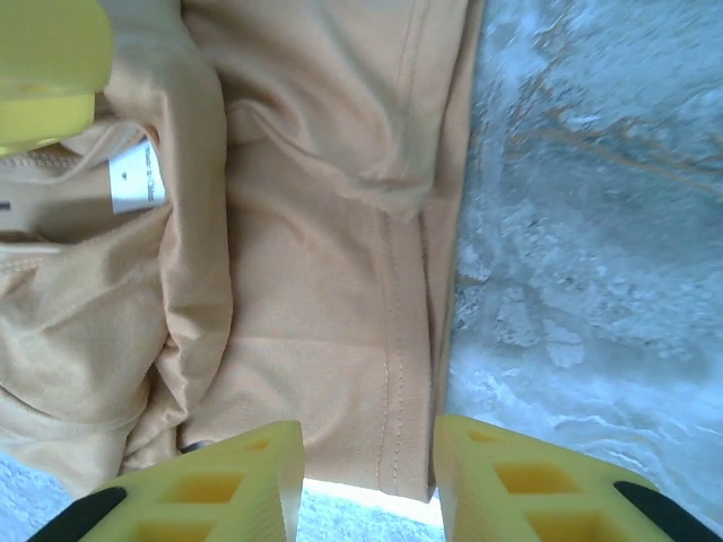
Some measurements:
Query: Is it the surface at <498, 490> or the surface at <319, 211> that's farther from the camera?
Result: Of the surface at <498, 490> and the surface at <319, 211>, the one with the larger depth is the surface at <319, 211>.
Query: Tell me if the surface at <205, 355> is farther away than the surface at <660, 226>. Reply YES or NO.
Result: YES
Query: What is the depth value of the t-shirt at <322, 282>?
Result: In this image, the depth of the t-shirt at <322, 282> is roughly 16.7 cm.
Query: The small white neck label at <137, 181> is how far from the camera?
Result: By my estimate, the small white neck label at <137, 181> is 16.5 cm from the camera.
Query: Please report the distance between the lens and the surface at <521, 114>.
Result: The surface at <521, 114> appears at a camera distance of 15.2 cm.
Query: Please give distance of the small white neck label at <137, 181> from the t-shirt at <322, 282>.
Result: The straight-line distance between the small white neck label at <137, 181> and the t-shirt at <322, 282> is 8.0 cm.
